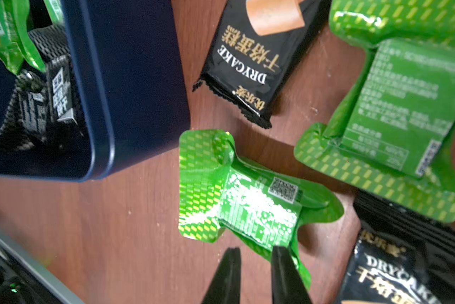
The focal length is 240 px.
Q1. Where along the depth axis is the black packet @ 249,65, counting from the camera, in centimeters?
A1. 10.8 centimetres.

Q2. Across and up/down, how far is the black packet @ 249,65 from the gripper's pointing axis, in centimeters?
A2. Left by 0.6 centimetres, up by 6.3 centimetres.

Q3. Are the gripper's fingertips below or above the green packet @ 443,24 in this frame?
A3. Below.

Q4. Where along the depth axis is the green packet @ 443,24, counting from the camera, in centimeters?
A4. 7.7 centimetres.

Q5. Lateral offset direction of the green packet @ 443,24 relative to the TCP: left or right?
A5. Right.

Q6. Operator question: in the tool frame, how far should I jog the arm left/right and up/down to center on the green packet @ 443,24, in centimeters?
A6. Right by 5.8 centimetres, up by 8.1 centimetres.

